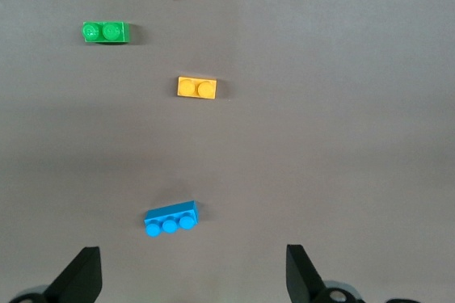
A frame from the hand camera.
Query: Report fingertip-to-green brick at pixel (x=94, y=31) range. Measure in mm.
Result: 418
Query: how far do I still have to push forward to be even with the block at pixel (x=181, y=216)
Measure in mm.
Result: 401
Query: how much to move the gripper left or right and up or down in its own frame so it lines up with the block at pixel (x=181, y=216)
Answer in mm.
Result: 52 to the left, 126 down
